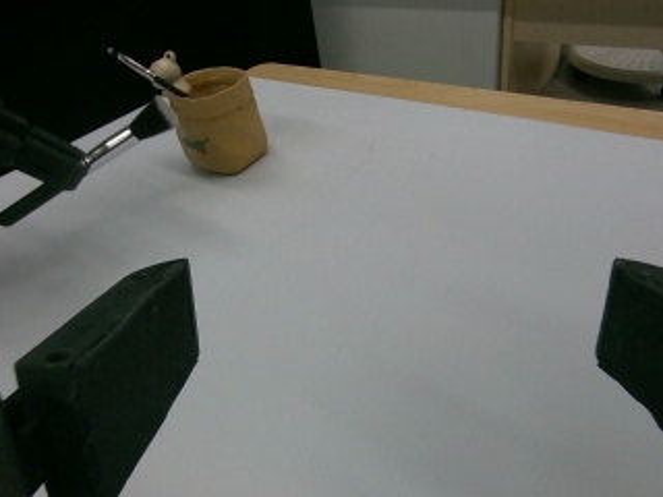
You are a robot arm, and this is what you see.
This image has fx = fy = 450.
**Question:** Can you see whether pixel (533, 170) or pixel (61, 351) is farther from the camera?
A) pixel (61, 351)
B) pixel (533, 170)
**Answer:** B)

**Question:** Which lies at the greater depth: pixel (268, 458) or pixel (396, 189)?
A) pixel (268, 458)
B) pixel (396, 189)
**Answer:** B)

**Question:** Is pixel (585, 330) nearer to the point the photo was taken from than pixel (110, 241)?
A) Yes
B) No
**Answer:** A)

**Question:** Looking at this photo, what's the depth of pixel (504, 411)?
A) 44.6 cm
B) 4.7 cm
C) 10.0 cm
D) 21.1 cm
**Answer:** D)

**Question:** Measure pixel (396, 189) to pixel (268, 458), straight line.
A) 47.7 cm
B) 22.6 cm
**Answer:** B)

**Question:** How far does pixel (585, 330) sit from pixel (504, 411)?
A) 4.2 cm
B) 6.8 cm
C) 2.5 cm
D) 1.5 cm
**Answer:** B)

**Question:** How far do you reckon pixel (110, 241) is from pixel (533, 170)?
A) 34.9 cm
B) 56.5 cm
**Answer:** A)

